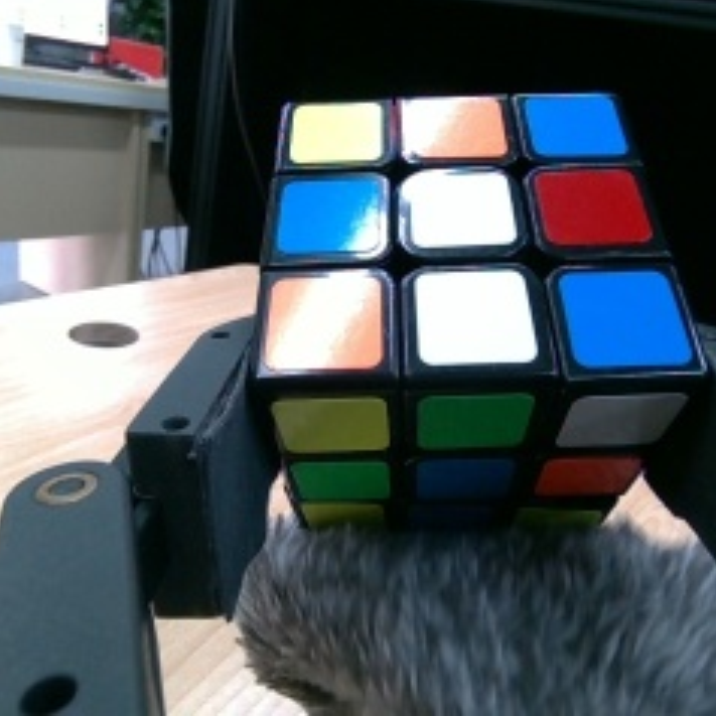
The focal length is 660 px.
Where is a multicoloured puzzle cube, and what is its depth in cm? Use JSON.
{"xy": [478, 367], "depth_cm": 8.3}
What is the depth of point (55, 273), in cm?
198.8
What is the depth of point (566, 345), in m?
0.084
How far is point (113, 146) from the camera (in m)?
1.776
